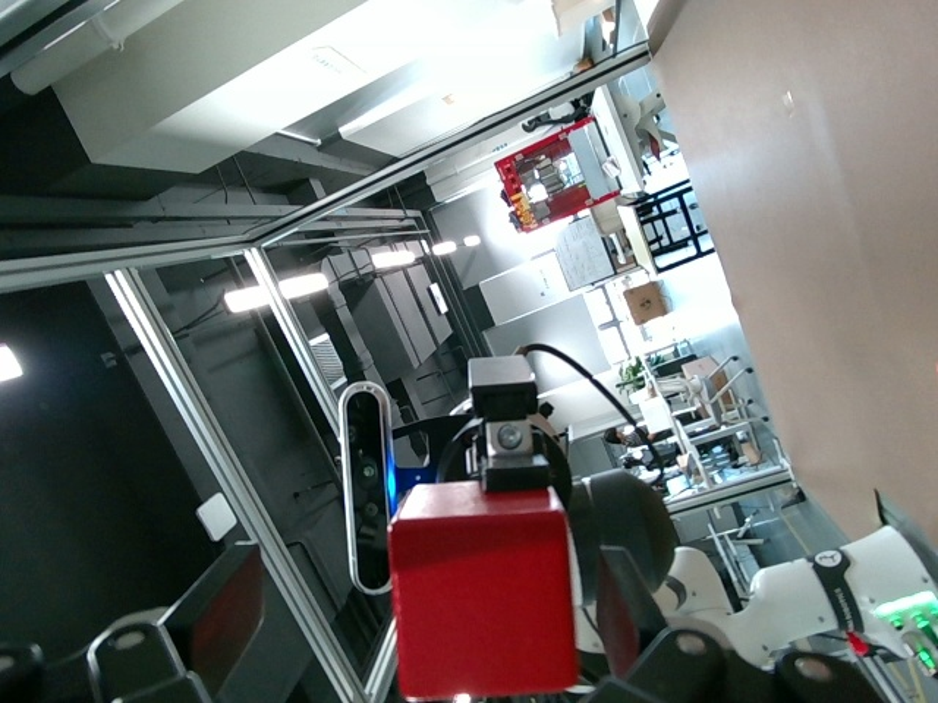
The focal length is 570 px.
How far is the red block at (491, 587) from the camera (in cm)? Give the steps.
Physical size: about 5.2 cm
Edges: (392, 595), (569, 582)
Size in the image = sqrt((569 - 392)^2 + (595 - 582)^2) = 177 px
Depth = focal length * physical size / size in the image = 570 * 5.2 / 177 = 16.7 cm
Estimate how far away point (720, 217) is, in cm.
131.1
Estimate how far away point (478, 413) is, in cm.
23.4
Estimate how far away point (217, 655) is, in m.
0.122
